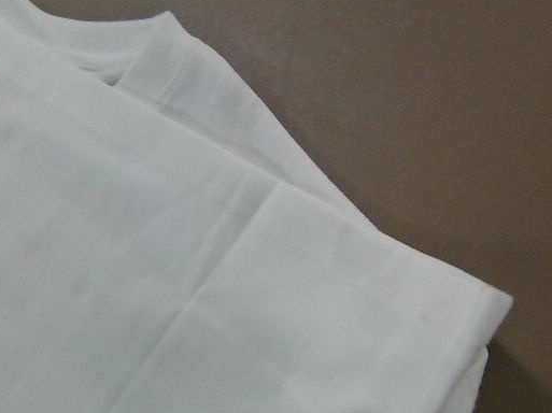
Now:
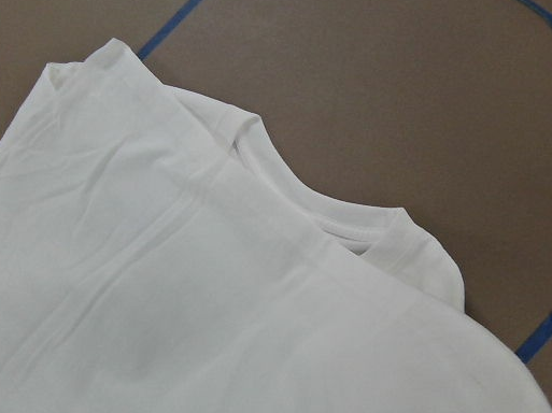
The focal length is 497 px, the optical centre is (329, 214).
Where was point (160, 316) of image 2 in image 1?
out of view
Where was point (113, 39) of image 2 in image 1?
out of view
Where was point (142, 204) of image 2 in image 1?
out of view
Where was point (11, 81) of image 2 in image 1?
out of view
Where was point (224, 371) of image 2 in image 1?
out of view
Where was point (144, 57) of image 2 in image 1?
out of view
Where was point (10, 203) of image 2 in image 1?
out of view
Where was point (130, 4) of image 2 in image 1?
out of view
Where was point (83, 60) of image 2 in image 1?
out of view
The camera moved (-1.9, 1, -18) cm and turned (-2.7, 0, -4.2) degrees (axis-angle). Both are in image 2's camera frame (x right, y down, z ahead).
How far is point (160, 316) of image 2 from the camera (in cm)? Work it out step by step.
Match in image 1: out of view, so can't triangulate
Depth by eye ≈ 38.3 cm
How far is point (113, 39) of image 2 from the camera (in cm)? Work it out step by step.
Match in image 1: out of view, so can't triangulate
Depth by eye ≈ 45.1 cm
